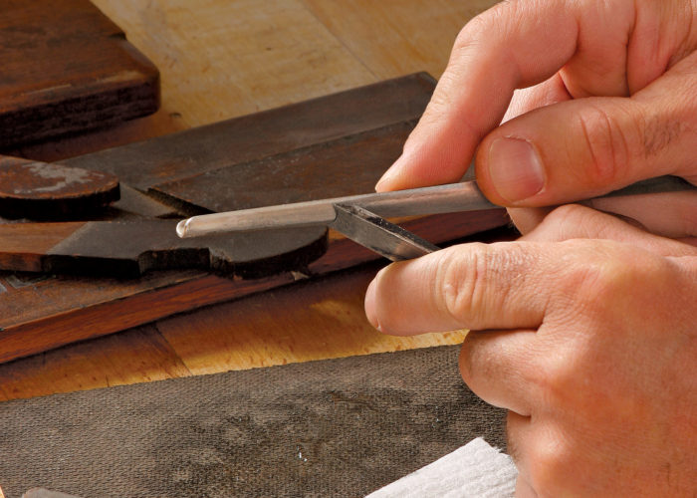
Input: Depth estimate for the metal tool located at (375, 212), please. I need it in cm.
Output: 34.6 centimetres
